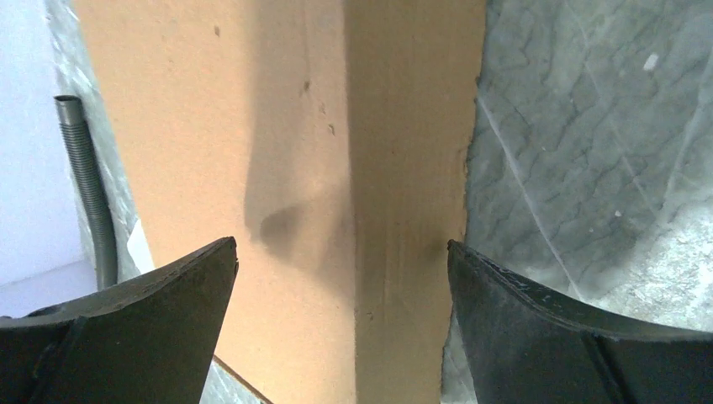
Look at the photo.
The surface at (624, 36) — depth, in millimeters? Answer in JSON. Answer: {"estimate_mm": 106}
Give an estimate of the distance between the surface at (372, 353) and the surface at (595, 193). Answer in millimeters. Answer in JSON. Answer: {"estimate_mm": 103}
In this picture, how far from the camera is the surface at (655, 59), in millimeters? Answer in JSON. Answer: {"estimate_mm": 104}
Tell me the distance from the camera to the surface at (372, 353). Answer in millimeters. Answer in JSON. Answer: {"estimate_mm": 147}
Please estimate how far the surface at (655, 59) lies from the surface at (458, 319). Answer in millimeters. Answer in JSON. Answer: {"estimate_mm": 101}
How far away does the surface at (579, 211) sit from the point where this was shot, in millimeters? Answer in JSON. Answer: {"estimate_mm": 130}
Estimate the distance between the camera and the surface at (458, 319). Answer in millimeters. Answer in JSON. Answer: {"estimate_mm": 131}
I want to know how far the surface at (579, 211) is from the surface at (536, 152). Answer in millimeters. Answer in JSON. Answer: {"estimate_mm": 26}
